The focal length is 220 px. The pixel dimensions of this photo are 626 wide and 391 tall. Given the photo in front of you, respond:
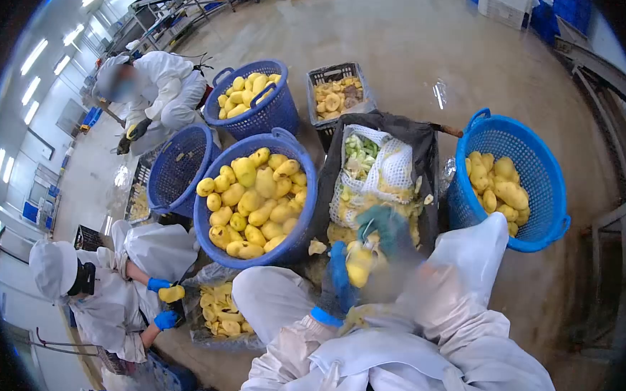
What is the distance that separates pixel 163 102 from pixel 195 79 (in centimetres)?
30.6

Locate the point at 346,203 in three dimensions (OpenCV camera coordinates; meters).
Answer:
(0.110, 0.027, 0.729)

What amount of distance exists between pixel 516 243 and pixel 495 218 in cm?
20.9

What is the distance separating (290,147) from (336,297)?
0.493 meters

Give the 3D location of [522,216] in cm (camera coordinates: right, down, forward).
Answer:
(74.3, 6.8, 51.3)

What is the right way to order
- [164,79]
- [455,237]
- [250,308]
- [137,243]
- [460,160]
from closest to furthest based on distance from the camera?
1. [455,237]
2. [250,308]
3. [460,160]
4. [137,243]
5. [164,79]

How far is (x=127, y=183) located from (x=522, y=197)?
2761 millimetres

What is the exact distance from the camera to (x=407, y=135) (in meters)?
0.619

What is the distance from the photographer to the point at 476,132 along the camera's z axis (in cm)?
55.0

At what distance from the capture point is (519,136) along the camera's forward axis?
49.7cm

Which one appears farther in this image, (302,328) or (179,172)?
(179,172)

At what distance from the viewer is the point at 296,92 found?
1373 millimetres

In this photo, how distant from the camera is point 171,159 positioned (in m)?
0.991

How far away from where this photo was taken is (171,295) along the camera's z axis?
620mm

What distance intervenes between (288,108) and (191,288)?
3.023ft

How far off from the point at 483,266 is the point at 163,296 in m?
0.965

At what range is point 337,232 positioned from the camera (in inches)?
29.99

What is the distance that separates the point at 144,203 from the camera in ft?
3.482

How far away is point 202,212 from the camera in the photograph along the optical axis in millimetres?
709

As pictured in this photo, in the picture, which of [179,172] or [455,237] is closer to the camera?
[455,237]

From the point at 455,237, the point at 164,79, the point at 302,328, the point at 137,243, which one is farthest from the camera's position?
the point at 164,79

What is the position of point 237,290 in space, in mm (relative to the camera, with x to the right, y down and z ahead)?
(-180, 222, 464)

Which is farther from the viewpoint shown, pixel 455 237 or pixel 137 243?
pixel 137 243
